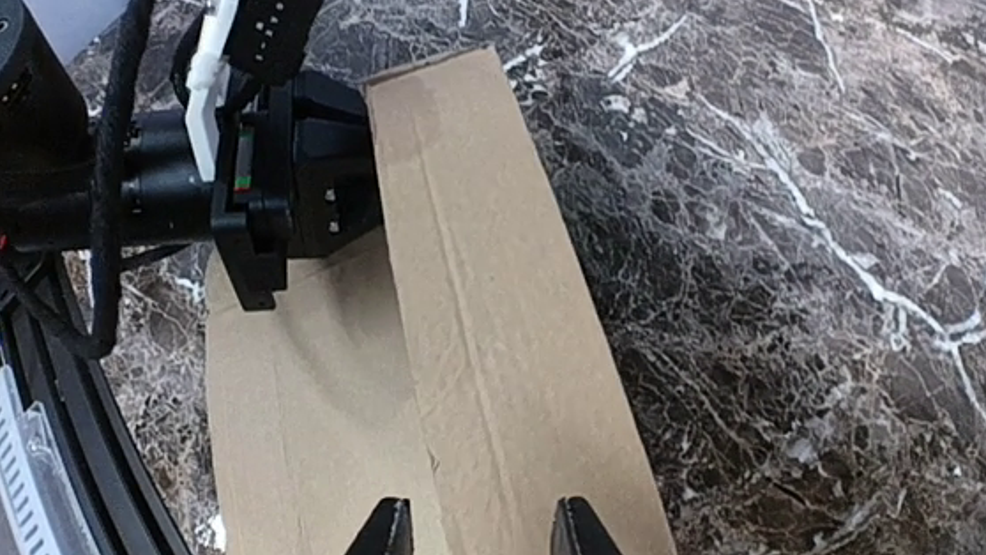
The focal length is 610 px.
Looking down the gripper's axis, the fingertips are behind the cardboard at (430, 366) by 5 cm.
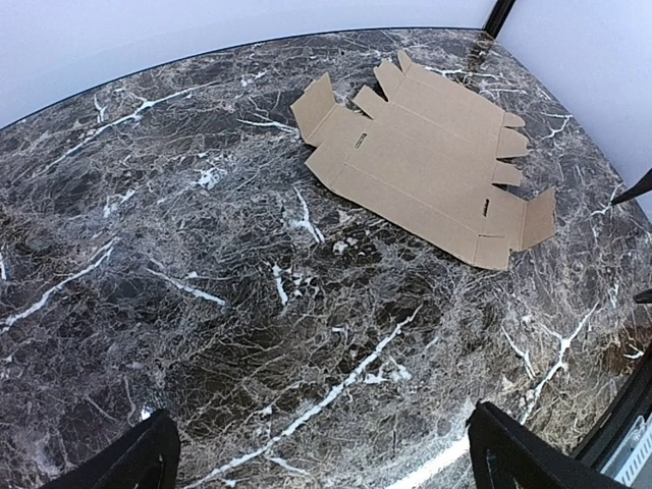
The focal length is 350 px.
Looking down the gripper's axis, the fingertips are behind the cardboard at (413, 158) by 36 cm.
